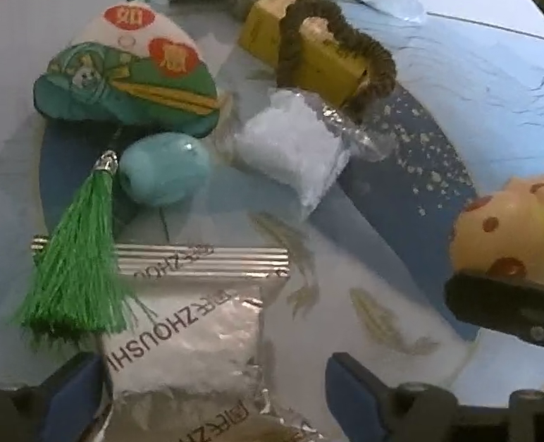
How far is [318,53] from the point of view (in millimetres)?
264

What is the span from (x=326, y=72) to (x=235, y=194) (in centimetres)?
8.2

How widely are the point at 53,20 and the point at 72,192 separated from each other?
0.361ft

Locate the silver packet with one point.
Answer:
[187,366]

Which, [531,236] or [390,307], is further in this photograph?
[390,307]

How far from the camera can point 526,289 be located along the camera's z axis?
153mm

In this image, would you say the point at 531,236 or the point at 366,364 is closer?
the point at 531,236

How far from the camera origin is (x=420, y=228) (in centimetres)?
29.1

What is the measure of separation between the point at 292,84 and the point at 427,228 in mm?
110

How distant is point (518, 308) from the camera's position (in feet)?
0.508

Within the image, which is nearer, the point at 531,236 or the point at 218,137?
the point at 531,236

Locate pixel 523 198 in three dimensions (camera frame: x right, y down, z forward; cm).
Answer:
(9.4, -0.9, 18.1)

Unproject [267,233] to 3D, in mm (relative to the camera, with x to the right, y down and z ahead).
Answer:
(-2, 6, 248)

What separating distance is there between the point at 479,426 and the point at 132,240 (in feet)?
0.545

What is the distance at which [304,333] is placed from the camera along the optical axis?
0.765 ft

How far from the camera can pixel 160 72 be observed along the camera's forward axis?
214 millimetres

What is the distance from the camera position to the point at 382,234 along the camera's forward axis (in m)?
0.278

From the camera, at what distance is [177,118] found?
22.3 centimetres
